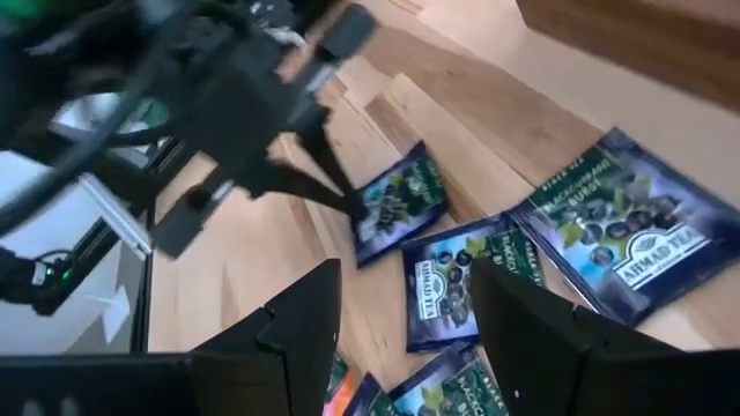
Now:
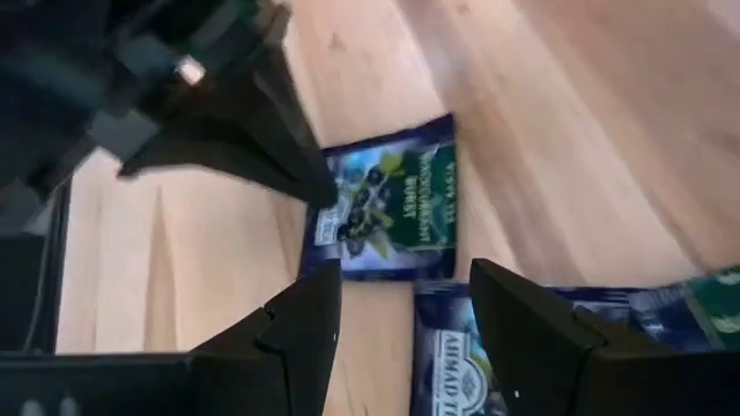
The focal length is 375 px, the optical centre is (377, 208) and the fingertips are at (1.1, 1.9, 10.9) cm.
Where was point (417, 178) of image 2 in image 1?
[414, 176]
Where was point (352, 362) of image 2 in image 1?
[371, 314]
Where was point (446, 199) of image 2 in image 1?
[435, 177]
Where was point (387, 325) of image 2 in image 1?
[389, 282]
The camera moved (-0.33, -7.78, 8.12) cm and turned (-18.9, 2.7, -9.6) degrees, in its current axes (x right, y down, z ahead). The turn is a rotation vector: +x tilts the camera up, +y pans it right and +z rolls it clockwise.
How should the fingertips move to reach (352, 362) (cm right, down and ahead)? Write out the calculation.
Match in image 1: (371, 314)
Lens distortion: small
Corrected for the turn = (371, 314) rotated by (18.9, -2.7, 9.6) degrees = (347, 184)
Parallax in y = 184 − 362 = -178 px
Pixels from centre = 184 − 208 = -24 px
Depth = (focal length × move down − pixels from centre × move ahead) / parallax = (375 × (-7.78) − (-24) × 8.12) / (-178) = (-2917.5 − (-194.88)) / (-178) = -2722.62 / (-178) = 15.3 cm
Right of the camera = (x − centre x) × depth / focal length = (352 − 377) × 15.3 / 375 = -1.0 cm
Down from the camera = (y − centre y) × depth / focal length = (362 − 208) × 15.3 / 375 = 6.3 cm
Offset = (right, down, depth) − fingertips = (-1.0, 6.3, 15.3) − (1.1, 1.9, 10.9) = (-2.1, 4.4, 4.4) cm
Is that point where the fingertips would close? no
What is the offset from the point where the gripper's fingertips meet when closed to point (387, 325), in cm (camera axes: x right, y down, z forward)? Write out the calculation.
Match in image 1: (389, 282)
Lens distortion: small
Corrected for the turn = (389, 282) rotated by (18.9, -2.7, 9.6) degrees = (369, 157)
Parallax in y = 157 − 325 = -168 px
Pixels from centre = 157 − 208 = -51 px
Depth = (focal length × move down − pixels from centre × move ahead) / parallax = (375 × (-7.78) − (-51) × 8.12) / (-168) = (-2917.5 − (-414.12)) / (-168) = -2503.38 / (-168) = 14.9 cm
Right of the camera = (x − centre x) × depth / focal length = (387 − 377) × 14.9 / 375 = 0.4 cm
Down from the camera = (y − centre y) × depth / focal length = (325 − 208) × 14.9 / 375 = 4.6 cm
Offset = (right, down, depth) − fingertips = (0.4, 4.6, 14.9) − (1.1, 1.9, 10.9) = (-0.7, 2.7, 4.0) cm
Is that point where the fingertips would close? no
